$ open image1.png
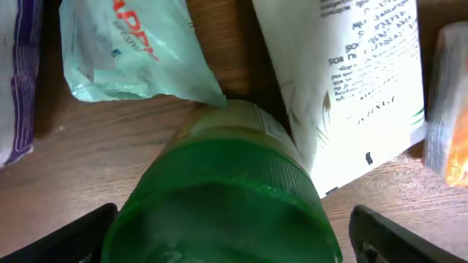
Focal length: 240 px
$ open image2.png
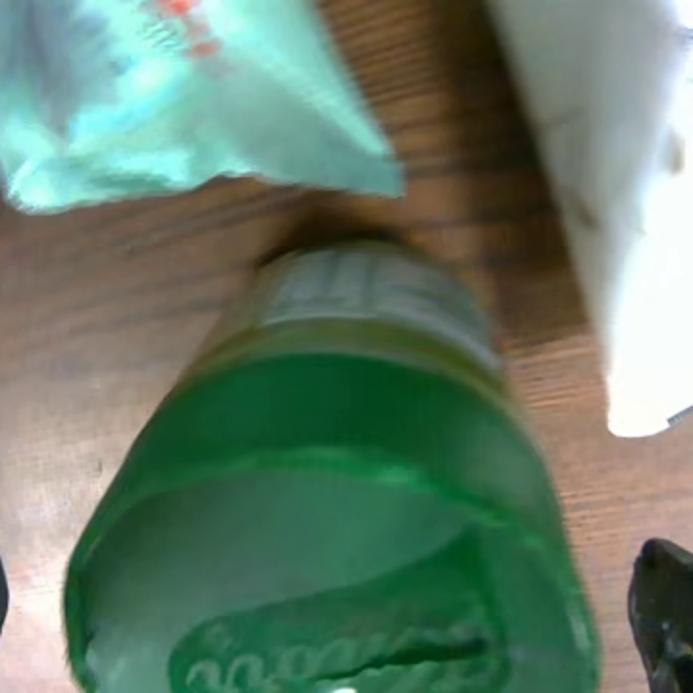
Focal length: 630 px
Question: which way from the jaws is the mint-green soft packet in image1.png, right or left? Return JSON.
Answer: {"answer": "left"}

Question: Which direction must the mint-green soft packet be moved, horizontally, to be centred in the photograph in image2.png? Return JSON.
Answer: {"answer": "right"}

